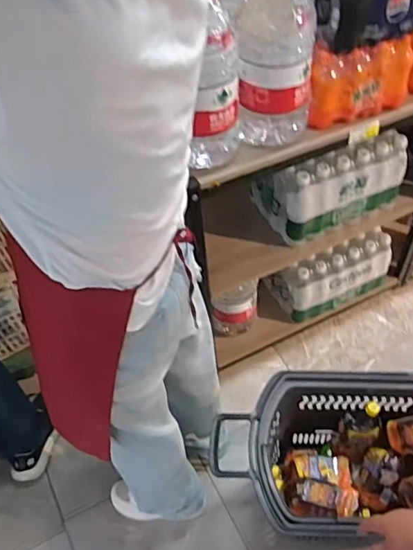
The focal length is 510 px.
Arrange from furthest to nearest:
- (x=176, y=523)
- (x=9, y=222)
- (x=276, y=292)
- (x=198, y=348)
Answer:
(x=276, y=292) > (x=176, y=523) > (x=198, y=348) > (x=9, y=222)

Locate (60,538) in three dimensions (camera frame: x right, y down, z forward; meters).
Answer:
(-0.400, 0.725, 1.375)

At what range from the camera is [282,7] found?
3.184 feet

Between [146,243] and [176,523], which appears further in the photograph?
[176,523]

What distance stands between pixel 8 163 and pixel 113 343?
0.332m

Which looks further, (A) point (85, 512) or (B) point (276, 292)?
(B) point (276, 292)

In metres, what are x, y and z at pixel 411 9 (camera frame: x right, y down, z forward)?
(0.419, -0.537, 1.050)

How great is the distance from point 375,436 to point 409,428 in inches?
5.22

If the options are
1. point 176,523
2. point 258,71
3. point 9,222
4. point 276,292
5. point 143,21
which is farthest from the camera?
point 276,292

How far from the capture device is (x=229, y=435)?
1497mm

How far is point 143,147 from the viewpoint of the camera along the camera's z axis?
548mm

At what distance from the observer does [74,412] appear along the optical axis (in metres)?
0.908

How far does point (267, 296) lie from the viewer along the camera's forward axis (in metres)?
1.789

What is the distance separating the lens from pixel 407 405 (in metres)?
1.249

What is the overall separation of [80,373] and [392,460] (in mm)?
819

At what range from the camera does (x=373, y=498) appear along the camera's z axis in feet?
3.916

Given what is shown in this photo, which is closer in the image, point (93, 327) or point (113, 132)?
point (113, 132)

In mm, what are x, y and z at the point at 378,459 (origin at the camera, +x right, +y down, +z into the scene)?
(440, 474, 1231)

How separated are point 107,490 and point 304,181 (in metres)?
1.021

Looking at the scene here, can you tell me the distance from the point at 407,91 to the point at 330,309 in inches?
31.26

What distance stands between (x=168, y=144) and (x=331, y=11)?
24.56 inches

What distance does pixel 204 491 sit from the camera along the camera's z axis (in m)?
1.416

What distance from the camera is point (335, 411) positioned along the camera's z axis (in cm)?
129.3
